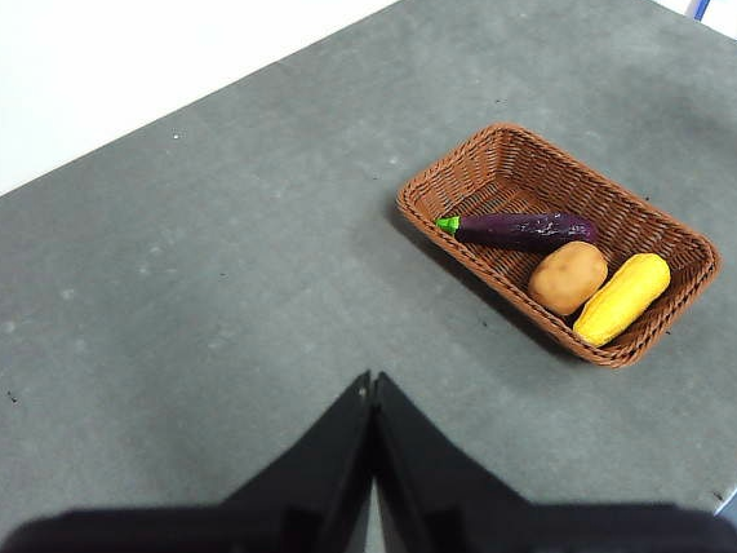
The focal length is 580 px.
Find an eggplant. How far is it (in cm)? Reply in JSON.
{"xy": [522, 233], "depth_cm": 63.1}
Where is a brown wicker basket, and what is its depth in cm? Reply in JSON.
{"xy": [505, 169], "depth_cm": 73.2}
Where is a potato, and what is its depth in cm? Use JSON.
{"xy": [571, 273], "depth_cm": 56.9}
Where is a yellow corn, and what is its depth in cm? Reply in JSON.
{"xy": [639, 282], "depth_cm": 55.7}
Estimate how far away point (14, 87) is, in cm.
68.1
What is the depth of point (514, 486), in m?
0.517
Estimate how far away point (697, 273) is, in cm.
55.4
